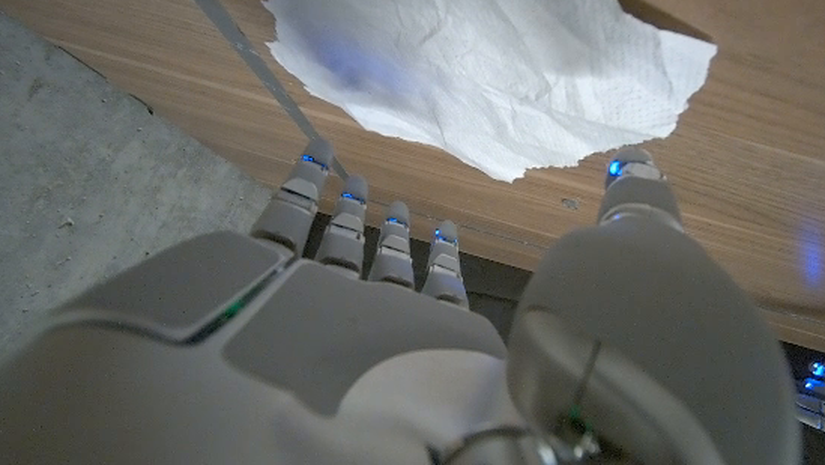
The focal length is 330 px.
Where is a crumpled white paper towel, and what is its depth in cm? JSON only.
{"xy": [466, 35], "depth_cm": 15.9}
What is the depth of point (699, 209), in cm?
27.0
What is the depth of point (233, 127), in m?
0.383
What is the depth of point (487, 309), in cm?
84.7
